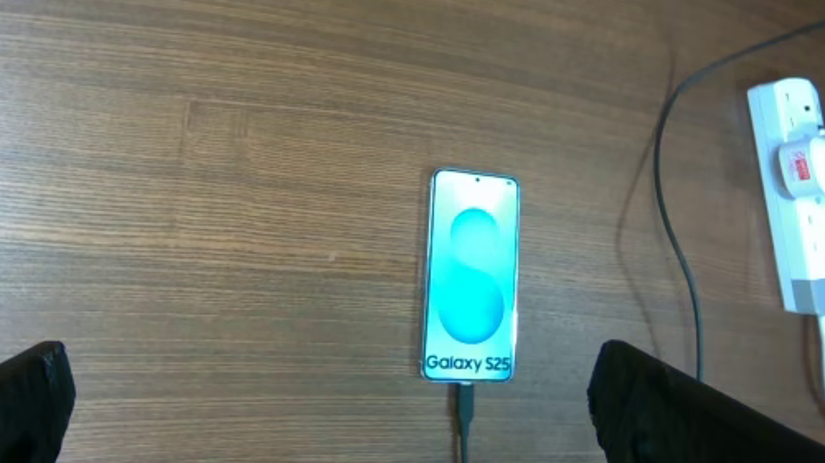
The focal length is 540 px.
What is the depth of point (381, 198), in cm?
37.3
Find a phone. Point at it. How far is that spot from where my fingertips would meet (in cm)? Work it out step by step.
Where the fingertips would meet: pixel (330, 370), depth ≈ 9.5 cm
Phone: pixel (472, 236), depth ≈ 38.0 cm
Forward = object depth - fingertip depth = 38.0 - 9.5 = 28.5 cm
Right of the fingertips ≈ 9.8 cm
Down from the fingertips ≈ 0.5 cm
Distance = √(forward² + right² + down²) = √(28.5² + 9.8² + 0.5²) = 30.1 cm
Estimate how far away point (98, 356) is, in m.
0.311
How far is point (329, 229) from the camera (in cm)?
36.0
